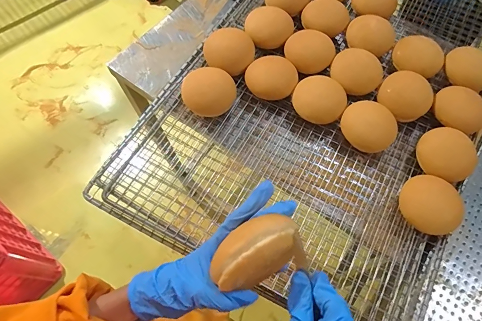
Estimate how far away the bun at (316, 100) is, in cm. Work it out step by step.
Edge pixels: (291, 100), (347, 100)
True size ≈ 10.5 cm
Size in pixels = 347 - 291 = 56 px
Focal length ≈ 330 px
Distance = focal length * true size / size in pixels = 330 * 10.5 / 56 = 61.9 cm
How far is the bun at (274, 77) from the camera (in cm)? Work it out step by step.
Edge pixels: (244, 77), (298, 77)
True size ≈ 10.5 cm
Size in pixels = 298 - 244 = 54 px
Distance = focal length * true size / size in pixels = 330 * 10.5 / 54 = 64.2 cm
